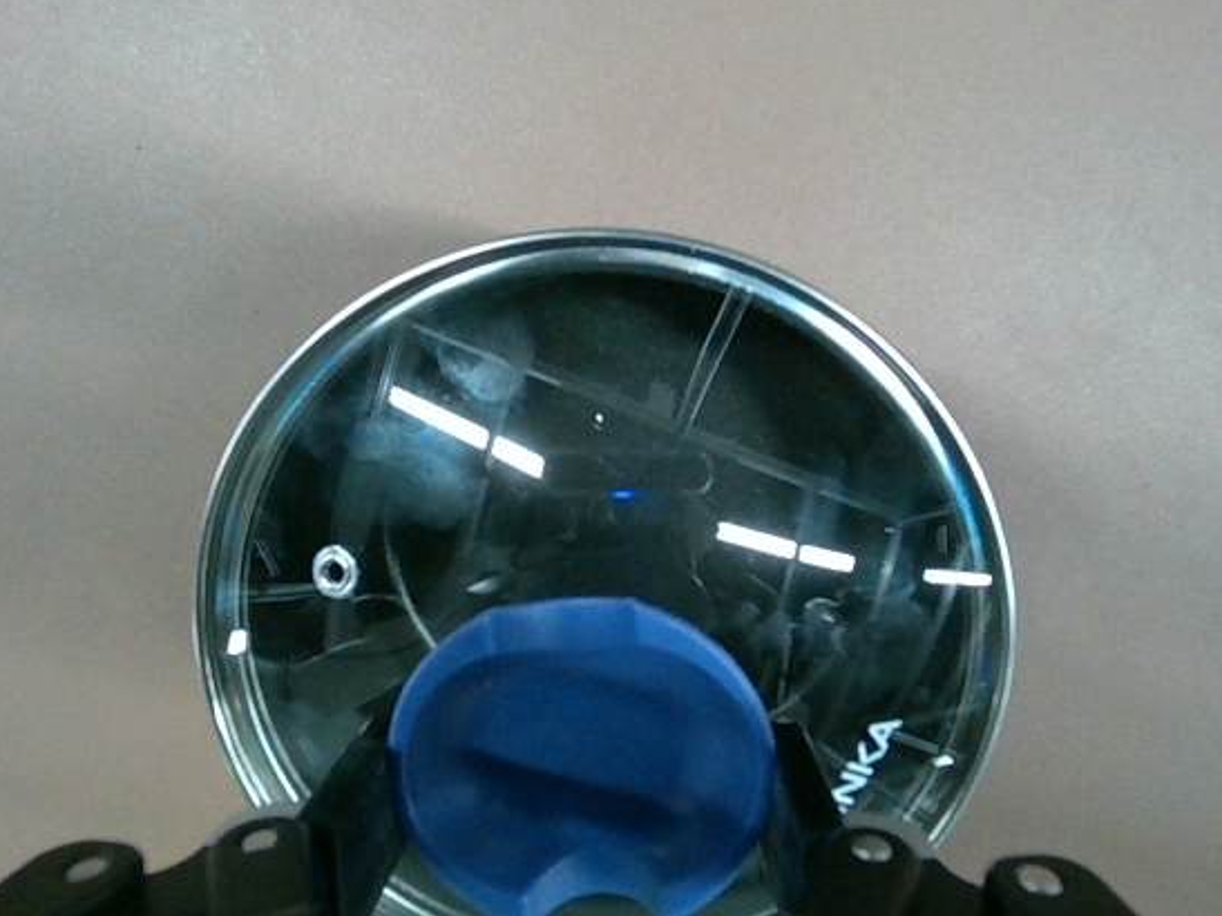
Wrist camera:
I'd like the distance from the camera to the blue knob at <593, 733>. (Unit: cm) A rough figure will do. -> 14
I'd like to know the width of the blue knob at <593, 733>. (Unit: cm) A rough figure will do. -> 6
